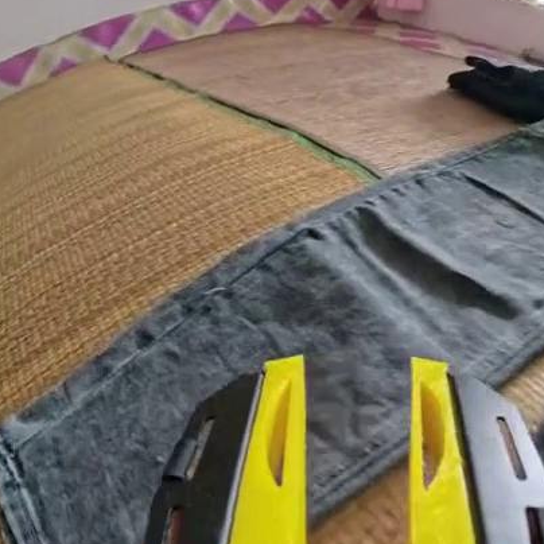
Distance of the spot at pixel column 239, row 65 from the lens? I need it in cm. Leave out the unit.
99.1
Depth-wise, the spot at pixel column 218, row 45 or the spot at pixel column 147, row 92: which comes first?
spot at pixel column 147, row 92
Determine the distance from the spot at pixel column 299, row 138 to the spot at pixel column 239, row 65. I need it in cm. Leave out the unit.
61.4
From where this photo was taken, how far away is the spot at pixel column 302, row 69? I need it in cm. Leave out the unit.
91.0
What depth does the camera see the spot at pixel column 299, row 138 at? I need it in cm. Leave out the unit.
52.7
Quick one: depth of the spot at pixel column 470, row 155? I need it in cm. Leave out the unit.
46.9
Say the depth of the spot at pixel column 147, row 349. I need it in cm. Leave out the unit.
26.3
